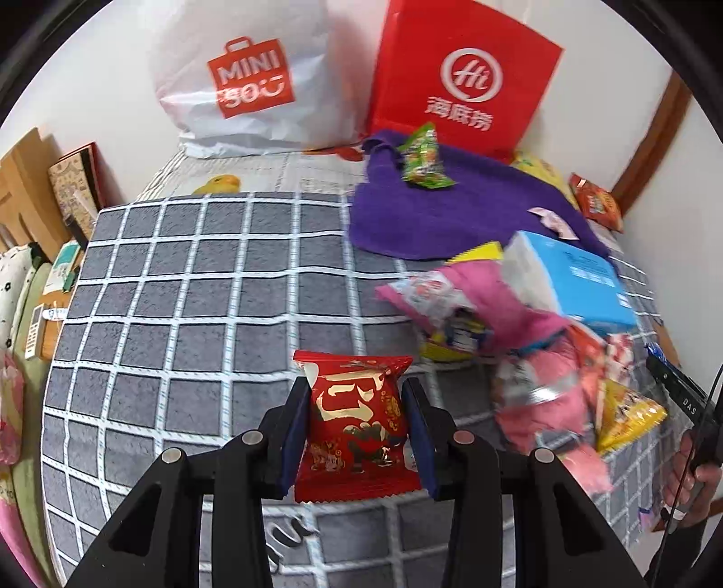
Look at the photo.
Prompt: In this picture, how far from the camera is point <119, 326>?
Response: Approximately 147 mm.

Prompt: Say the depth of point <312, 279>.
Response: About 196 mm.

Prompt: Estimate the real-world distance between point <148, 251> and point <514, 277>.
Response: Looks like 310 mm.

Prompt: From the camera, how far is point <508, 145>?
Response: Its depth is about 318 mm.

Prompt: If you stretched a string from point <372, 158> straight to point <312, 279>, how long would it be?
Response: About 157 mm apart.

